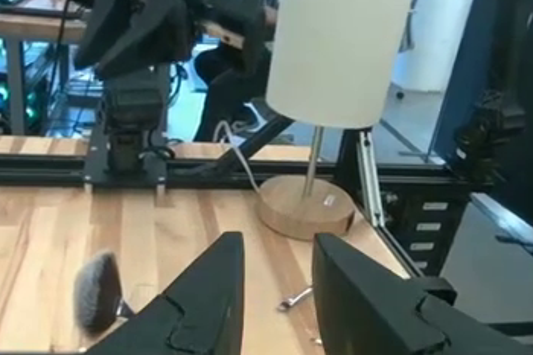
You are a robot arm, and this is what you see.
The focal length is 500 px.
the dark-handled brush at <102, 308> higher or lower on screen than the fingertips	Lower.
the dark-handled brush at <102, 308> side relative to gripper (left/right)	Left.
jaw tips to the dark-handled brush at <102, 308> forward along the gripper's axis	8.3 in.
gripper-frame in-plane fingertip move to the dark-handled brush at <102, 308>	Left by 4.3 in, then down by 6.5 in.
